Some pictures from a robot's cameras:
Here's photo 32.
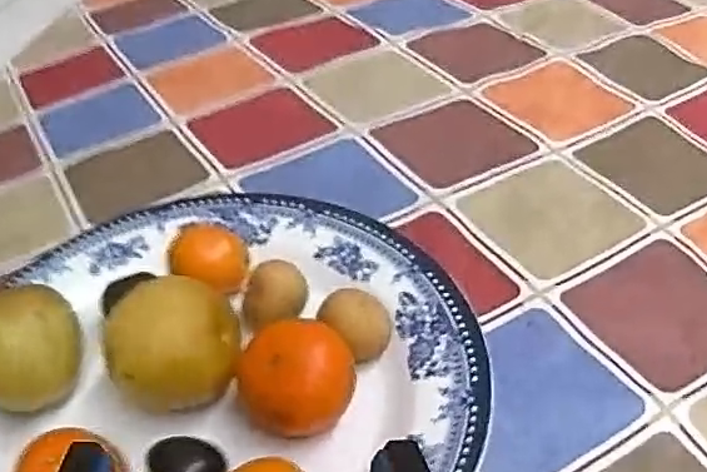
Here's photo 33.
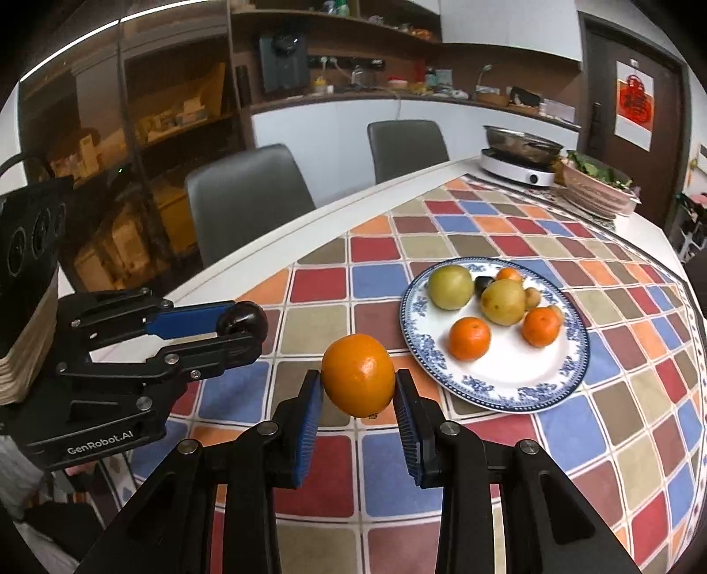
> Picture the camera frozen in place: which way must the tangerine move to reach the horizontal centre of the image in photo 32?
right
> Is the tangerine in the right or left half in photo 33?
right
